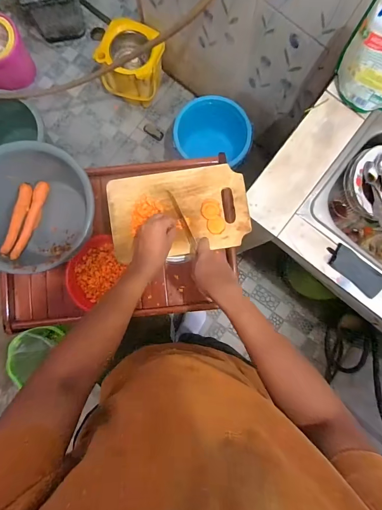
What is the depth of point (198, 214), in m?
0.63
